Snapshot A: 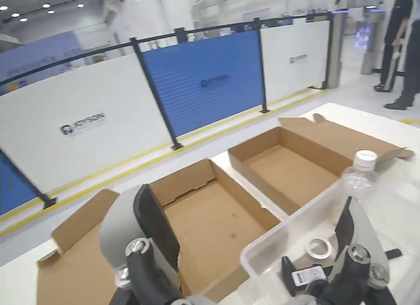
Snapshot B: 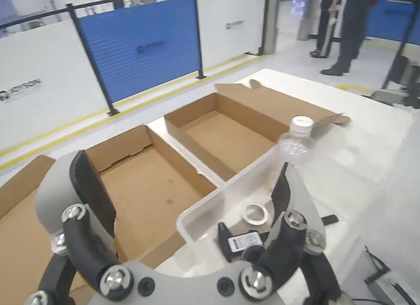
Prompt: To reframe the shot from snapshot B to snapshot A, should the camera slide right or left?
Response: left

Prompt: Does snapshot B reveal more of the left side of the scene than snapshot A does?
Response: no

